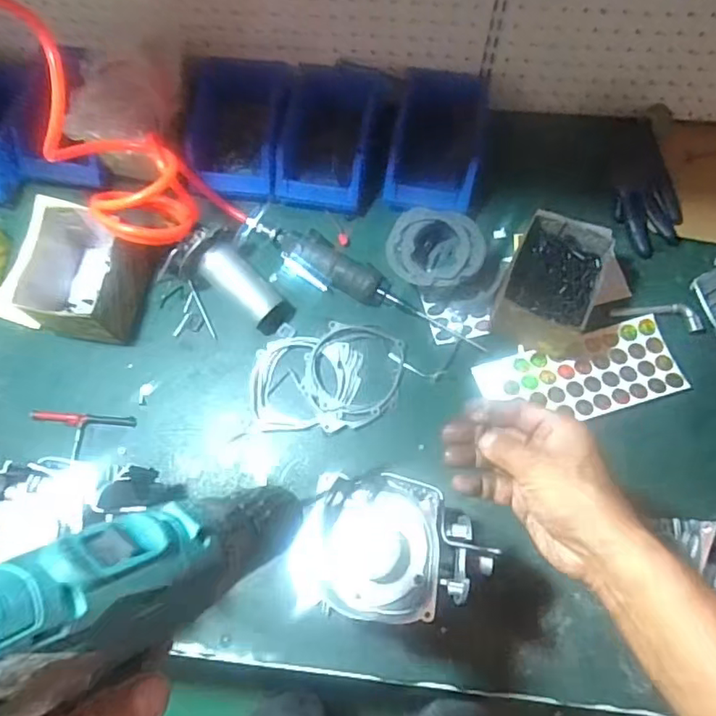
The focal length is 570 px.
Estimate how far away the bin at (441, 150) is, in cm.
76.0
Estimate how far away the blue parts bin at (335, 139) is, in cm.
77.2
